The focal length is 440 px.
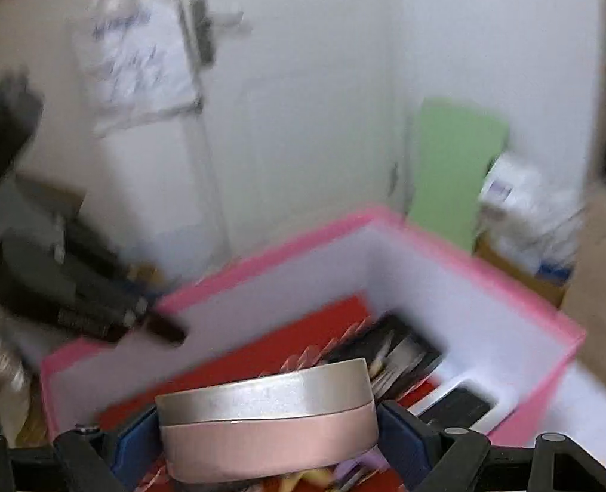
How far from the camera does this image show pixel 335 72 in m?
1.402

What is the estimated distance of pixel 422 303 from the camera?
1.193ft

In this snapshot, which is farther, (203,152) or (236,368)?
(203,152)

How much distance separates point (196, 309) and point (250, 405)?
214 millimetres

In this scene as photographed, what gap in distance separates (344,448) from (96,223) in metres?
1.186

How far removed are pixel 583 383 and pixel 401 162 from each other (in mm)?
1508

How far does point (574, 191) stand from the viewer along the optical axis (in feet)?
3.967

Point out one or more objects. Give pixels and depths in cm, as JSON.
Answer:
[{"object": "round rose-gold tin", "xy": [270, 433], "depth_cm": 10.2}]

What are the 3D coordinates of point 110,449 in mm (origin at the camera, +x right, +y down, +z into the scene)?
(-43, 44, 85)

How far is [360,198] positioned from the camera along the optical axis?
170.1 centimetres

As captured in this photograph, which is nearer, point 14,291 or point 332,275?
point 14,291

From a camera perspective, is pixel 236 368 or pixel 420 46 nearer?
pixel 236 368

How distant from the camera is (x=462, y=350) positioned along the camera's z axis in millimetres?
337

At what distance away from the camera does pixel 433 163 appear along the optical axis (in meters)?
1.621

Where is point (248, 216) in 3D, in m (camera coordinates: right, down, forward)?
(-0.176, -0.096, 1.430)

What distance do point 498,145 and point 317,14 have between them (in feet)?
2.336

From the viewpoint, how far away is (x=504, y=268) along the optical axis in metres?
1.309

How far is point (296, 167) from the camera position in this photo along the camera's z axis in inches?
57.62
